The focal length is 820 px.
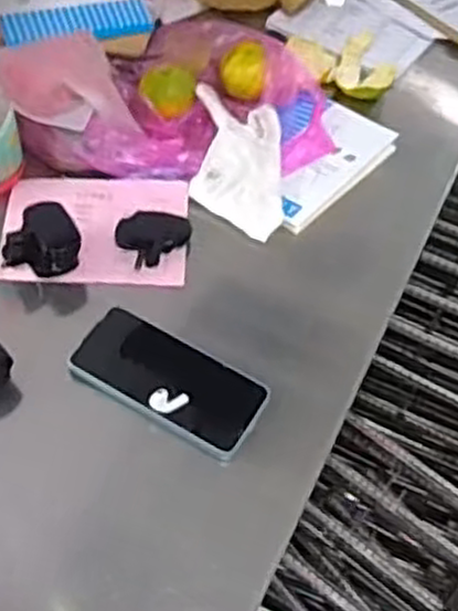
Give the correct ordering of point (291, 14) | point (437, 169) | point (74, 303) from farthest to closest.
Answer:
point (291, 14), point (437, 169), point (74, 303)

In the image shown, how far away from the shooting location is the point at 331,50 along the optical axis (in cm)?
95.4

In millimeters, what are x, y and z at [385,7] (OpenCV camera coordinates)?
(187, -355, 1018)

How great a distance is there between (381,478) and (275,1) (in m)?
0.661

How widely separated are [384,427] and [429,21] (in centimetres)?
53.9

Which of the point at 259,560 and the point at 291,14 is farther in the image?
the point at 291,14

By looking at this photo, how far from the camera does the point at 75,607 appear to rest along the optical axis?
3.408 feet

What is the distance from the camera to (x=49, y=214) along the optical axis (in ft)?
2.378

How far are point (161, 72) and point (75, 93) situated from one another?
0.356 ft

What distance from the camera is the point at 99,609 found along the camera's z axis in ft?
3.406

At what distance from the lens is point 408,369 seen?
117.0 cm

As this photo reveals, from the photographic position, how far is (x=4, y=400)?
691mm

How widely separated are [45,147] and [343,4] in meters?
0.425

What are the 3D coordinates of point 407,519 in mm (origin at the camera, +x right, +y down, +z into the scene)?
(255, 306, 1158)

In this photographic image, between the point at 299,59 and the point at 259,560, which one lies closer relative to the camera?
the point at 259,560

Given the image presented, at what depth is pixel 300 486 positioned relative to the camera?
2.122ft

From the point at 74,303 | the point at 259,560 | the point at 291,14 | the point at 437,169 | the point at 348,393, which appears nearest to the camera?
the point at 259,560

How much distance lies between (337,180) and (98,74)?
0.262 m

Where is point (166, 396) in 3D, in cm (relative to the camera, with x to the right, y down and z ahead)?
(-5.1, 7.4, 65.9)

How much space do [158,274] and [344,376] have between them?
194 mm

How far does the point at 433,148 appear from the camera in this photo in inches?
35.55

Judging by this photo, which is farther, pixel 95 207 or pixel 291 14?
pixel 291 14

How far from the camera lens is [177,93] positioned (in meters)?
0.877
